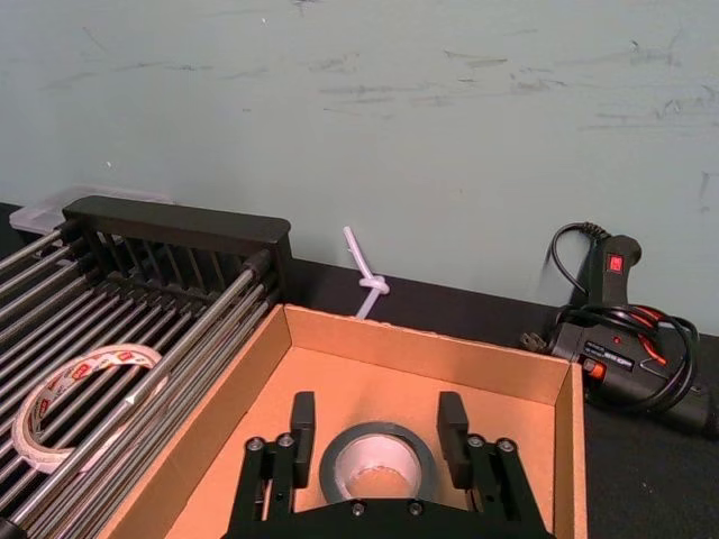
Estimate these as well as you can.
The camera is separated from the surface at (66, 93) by 45.2 cm.
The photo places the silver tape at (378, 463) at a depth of 24.8 cm.
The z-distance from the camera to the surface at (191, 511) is 24.1 cm.
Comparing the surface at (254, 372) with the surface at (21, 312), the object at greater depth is the surface at (21, 312).
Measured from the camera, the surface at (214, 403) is 25.7 cm away.
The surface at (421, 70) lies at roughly 30.0 cm from the camera.
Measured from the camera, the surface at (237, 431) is 28.0 cm away.
